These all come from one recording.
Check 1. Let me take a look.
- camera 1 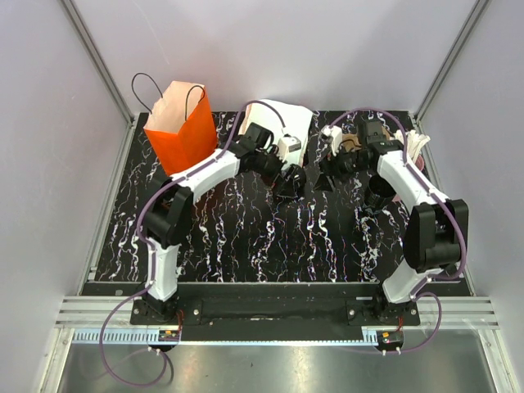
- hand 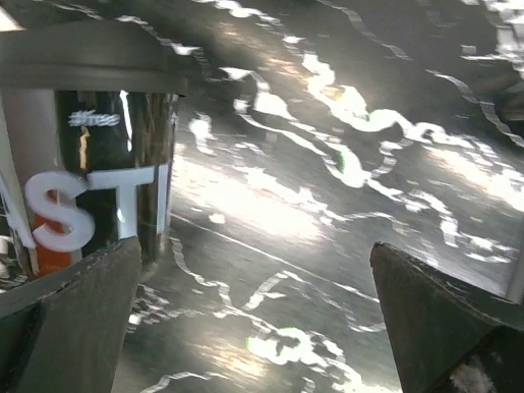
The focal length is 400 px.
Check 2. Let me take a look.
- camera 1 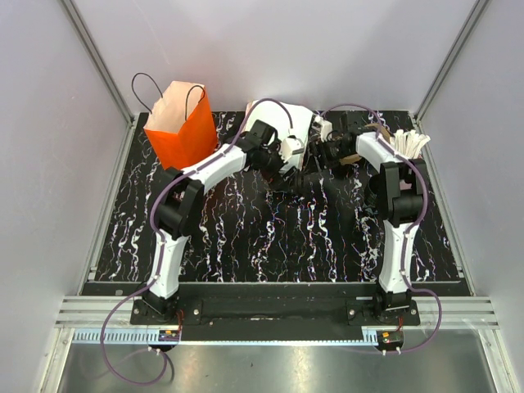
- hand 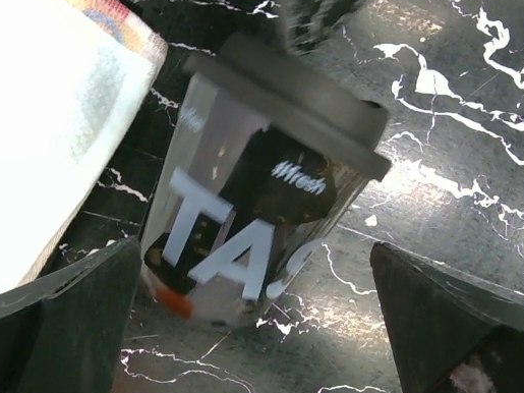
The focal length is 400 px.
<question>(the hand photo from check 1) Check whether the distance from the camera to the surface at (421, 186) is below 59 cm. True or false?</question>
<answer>true</answer>
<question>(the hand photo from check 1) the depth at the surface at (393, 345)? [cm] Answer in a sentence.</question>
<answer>The depth of the surface at (393, 345) is 12.7 cm.</answer>
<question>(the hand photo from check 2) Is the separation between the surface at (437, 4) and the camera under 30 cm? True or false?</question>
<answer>true</answer>
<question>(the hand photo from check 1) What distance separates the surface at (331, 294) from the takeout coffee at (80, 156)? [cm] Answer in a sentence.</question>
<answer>Taking depth into account, the surface at (331, 294) and the takeout coffee at (80, 156) are 19.6 cm apart.</answer>
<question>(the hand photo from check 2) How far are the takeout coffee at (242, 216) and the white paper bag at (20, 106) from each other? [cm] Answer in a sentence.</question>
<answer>Going straight from the takeout coffee at (242, 216) to the white paper bag at (20, 106) covers 11.5 cm.</answer>
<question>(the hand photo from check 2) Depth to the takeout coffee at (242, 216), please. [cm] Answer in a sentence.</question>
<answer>In camera coordinates, the takeout coffee at (242, 216) has a depth of 13.1 cm.</answer>
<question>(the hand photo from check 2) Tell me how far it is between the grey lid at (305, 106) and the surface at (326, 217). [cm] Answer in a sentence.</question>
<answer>The segment joining the grey lid at (305, 106) and the surface at (326, 217) has a length of 4.2 cm.</answer>
